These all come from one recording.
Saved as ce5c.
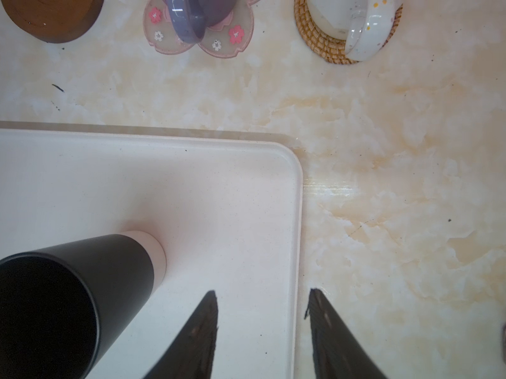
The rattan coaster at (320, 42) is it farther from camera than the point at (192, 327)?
yes
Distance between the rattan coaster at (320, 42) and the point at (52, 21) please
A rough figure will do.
Best guess: 29 cm.
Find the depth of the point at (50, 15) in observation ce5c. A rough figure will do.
The point at (50, 15) in observation ce5c sits about 23 cm away.
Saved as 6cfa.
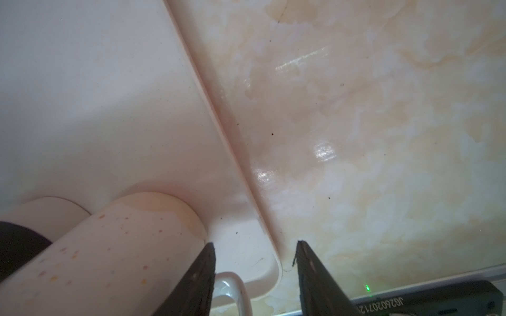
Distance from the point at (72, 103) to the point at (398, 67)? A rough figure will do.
About 21 cm apart.
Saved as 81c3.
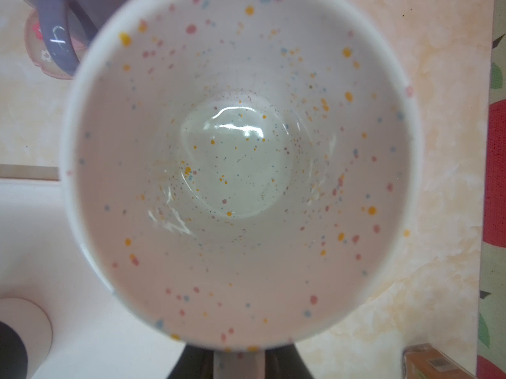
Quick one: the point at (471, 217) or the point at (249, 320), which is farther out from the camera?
That would be the point at (471, 217).
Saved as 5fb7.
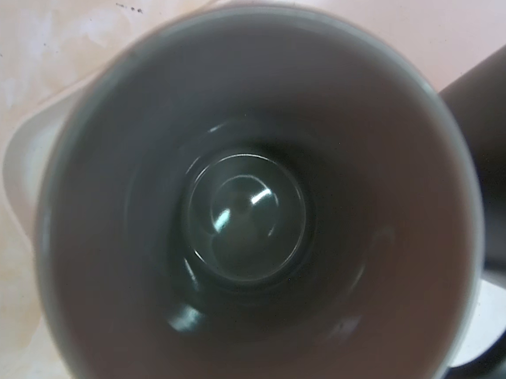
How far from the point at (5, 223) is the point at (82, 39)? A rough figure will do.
Roughly 10 cm in a straight line.
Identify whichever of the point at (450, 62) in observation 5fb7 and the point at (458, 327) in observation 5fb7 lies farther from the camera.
The point at (450, 62) in observation 5fb7, it's more distant.
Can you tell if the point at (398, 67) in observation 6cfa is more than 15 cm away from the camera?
no
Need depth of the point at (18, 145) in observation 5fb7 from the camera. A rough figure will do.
That's 16 cm.
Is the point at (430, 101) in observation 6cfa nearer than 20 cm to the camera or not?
yes
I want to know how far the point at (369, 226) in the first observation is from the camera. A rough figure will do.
About 22 cm from the camera.
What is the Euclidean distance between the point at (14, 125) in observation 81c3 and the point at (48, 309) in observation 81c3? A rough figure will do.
Roughly 16 cm.
